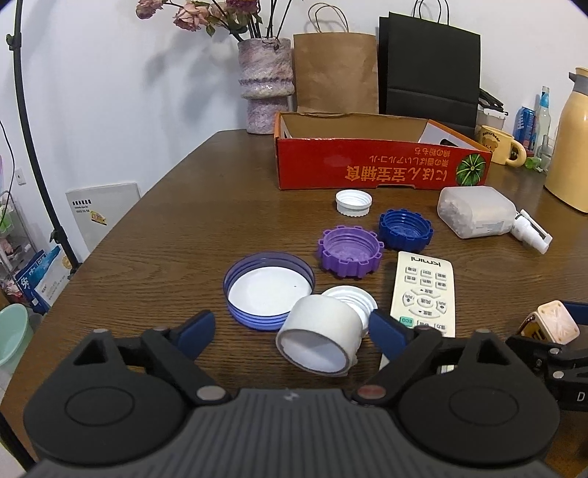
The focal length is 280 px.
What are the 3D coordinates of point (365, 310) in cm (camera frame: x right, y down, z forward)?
(4.7, 4.2, 17.0)

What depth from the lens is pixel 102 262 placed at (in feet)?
0.780

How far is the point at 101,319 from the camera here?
0.178 meters

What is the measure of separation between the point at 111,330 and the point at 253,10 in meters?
0.584

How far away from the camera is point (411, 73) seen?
49.3 cm

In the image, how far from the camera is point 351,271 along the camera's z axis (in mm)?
205

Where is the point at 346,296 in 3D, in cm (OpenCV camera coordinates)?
(3.6, 3.4, 18.0)

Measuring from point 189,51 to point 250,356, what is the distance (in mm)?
774

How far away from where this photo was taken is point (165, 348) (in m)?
0.078

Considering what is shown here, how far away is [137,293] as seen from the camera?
0.204 metres

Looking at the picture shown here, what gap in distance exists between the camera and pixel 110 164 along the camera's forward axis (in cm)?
78.1

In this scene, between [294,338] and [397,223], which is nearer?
[294,338]

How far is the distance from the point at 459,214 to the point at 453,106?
1.504 ft

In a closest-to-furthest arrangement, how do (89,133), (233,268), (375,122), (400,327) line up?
(400,327), (233,268), (375,122), (89,133)

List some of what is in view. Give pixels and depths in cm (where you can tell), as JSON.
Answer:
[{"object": "white tape roll", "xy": [320, 331], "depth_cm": 12.6}, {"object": "blue-rimmed lid", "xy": [268, 291], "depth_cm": 20.2}, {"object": "small white cap", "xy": [353, 298]}]

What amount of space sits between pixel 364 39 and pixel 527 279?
1.984ft

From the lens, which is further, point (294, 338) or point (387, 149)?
point (387, 149)

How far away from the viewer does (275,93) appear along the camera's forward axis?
21.36 inches
